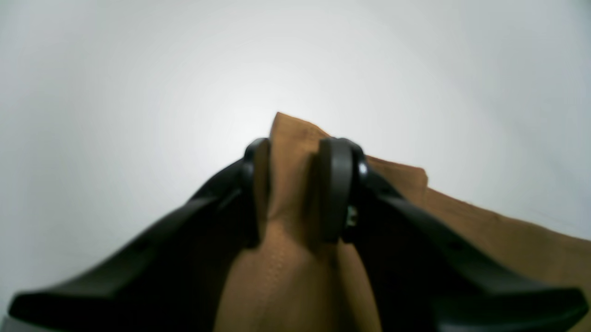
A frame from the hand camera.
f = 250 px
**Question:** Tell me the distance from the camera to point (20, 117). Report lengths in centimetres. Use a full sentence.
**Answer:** The distance between the camera and point (20, 117) comes out to 11.2 cm.

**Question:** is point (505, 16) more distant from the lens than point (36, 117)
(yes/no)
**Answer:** Yes.

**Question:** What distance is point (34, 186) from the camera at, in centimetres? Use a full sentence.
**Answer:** Looking through the camera, point (34, 186) is about 10.9 cm away.

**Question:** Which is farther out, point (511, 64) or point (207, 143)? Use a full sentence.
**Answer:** Between point (511, 64) and point (207, 143), the more distant from the lens is point (511, 64).

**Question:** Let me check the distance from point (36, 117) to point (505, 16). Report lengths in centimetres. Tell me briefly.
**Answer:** Straight-line distance, point (36, 117) to point (505, 16): 30.3 cm.

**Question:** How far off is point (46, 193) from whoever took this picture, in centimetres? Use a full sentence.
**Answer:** The depth of point (46, 193) is 10.9 cm.

